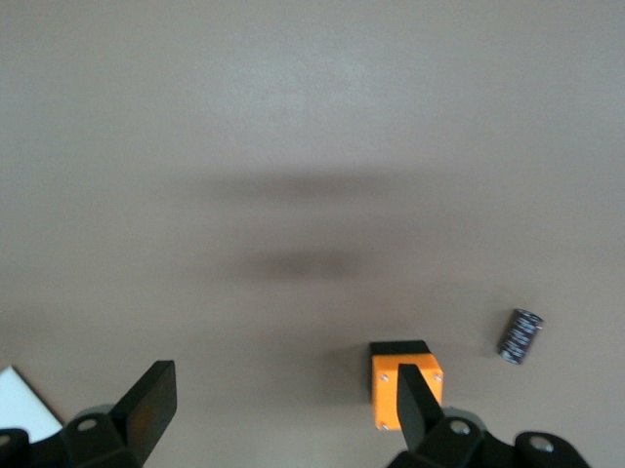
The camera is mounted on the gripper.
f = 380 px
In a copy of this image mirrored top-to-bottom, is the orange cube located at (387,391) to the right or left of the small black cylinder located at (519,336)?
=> left
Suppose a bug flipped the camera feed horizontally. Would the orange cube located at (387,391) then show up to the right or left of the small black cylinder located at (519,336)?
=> right
